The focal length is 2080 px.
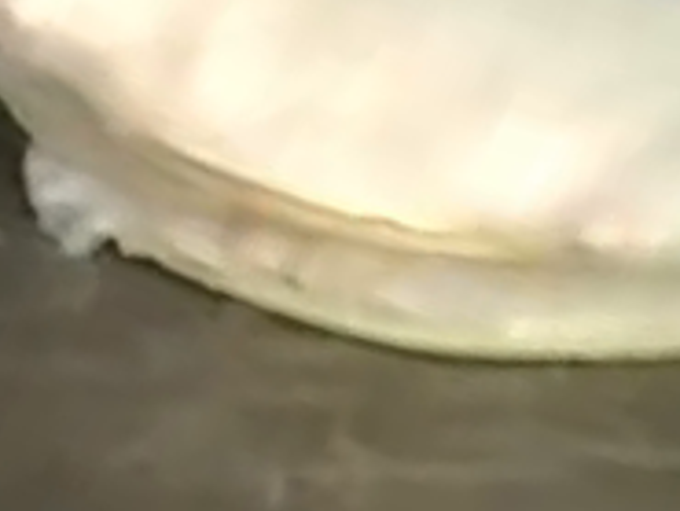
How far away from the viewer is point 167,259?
1.402 ft

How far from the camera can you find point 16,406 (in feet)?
1.31

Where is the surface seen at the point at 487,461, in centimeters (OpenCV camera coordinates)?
(2.8, 3.9, 39.1)

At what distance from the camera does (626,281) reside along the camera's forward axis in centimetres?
39.5

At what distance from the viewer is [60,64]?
0.41 metres

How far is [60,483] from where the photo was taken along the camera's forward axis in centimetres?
38.8

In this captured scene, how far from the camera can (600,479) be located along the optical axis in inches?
15.34

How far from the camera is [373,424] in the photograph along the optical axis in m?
0.40

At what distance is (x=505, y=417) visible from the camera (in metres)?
0.40

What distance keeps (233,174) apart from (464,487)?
0.07m

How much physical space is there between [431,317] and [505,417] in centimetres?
2.7

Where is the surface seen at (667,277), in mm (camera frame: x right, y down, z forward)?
(62, 4, 393)

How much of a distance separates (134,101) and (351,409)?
0.237 ft

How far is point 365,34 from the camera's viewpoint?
411 mm

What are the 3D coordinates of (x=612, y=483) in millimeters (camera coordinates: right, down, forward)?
(51, 43, 389)

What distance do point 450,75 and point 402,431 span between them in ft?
0.23

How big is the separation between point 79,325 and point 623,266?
0.11 metres
